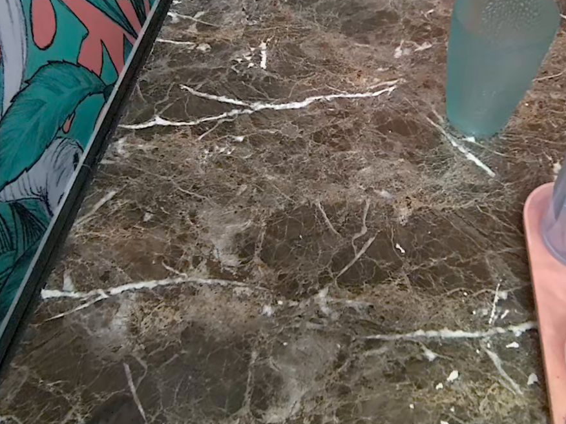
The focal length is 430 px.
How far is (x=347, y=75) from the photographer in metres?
0.45

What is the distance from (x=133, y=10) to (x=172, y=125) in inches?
8.77

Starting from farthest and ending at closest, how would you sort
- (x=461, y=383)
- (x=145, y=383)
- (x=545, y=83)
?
(x=545, y=83), (x=145, y=383), (x=461, y=383)

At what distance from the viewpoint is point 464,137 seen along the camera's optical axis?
38.8 cm

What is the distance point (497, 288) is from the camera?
0.32 m

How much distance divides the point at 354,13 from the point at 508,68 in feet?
0.78

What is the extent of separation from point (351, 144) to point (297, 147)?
0.168ft

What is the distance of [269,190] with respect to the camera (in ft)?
1.31

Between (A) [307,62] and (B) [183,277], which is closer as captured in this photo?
(B) [183,277]

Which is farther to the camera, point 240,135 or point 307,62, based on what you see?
point 307,62

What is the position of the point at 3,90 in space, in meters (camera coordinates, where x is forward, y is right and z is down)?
(0.408, -0.235, -0.101)

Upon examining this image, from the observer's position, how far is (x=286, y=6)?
0.51 meters

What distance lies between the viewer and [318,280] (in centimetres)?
35.3

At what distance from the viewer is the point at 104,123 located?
0.53 metres

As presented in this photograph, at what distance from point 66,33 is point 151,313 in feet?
0.96

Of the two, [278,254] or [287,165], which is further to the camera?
[287,165]

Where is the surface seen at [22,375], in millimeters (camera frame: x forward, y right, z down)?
(364, -185, 110)

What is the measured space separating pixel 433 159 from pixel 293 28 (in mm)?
227

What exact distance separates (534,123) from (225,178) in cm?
29.7

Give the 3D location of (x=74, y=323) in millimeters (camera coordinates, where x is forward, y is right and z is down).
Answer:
(376, -157, 78)

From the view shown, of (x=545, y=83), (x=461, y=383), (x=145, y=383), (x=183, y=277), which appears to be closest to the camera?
(x=461, y=383)

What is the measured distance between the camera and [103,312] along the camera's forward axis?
1.230 feet

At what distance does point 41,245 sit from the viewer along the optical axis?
474 millimetres
